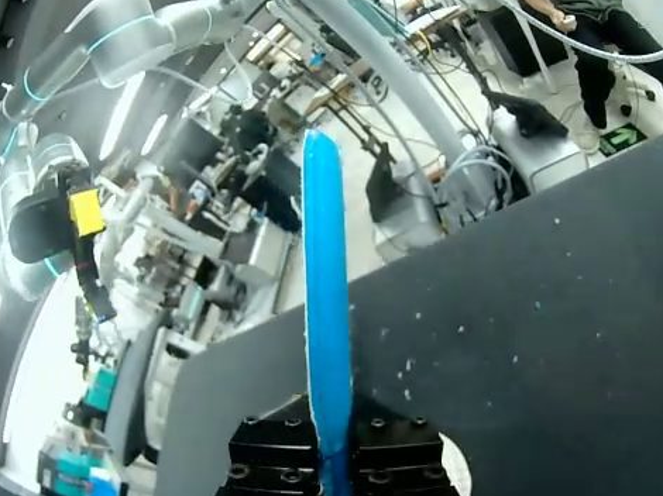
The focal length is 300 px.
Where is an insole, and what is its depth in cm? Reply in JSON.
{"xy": [326, 293], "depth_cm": 8.3}
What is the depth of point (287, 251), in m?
2.114
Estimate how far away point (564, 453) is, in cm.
9.9
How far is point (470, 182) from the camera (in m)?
0.893
